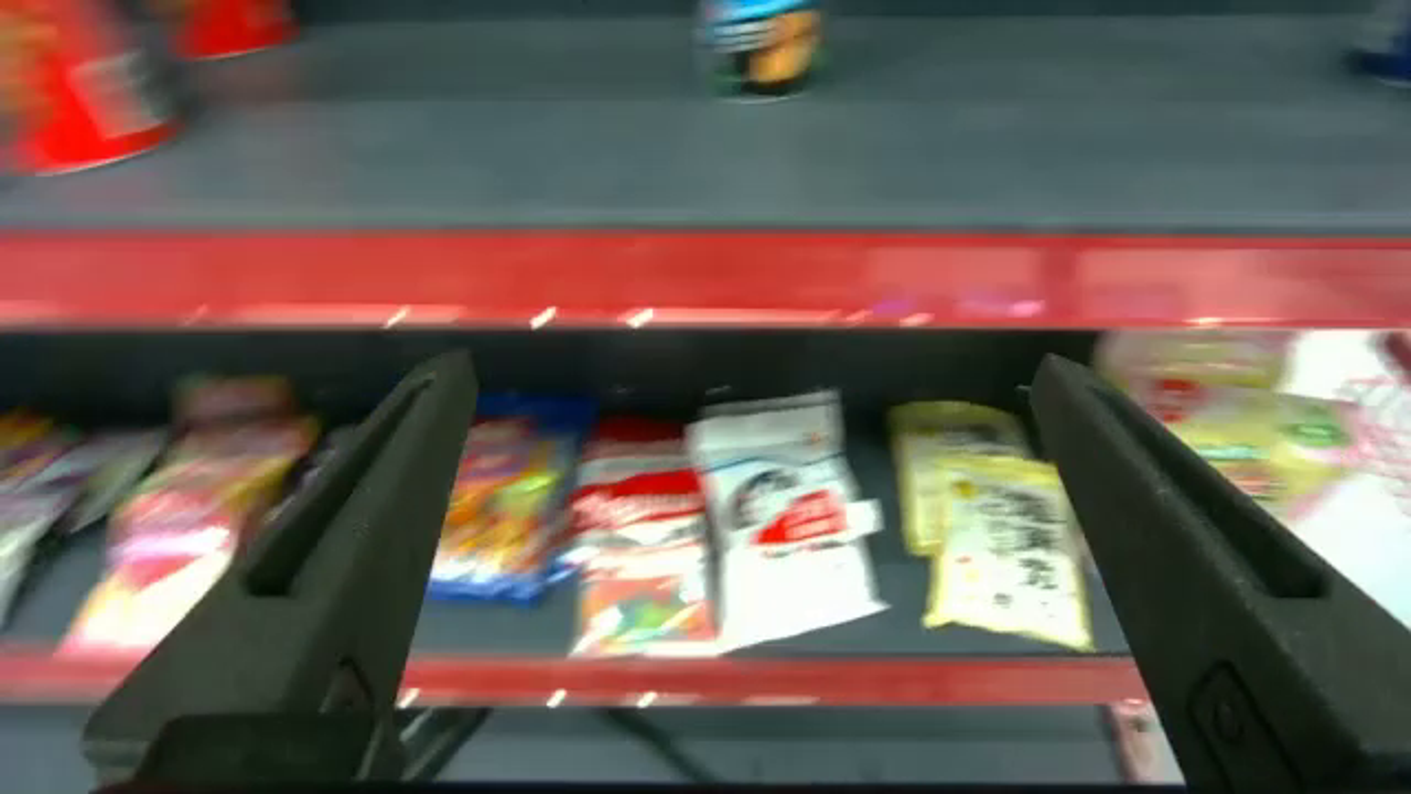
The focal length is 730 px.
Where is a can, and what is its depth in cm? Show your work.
Pixel: (772, 40)
Endpoints: (704, 48), (819, 48)
Size in pixels = 819 − 704 = 115 px
Real size ≈ 6.6 cm
Depth = focal length × real size / size in pixels = 730 × 6.6 / 115 = 41.9 cm
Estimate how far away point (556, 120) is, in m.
0.403
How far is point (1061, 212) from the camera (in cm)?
31.6
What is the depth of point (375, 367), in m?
0.771
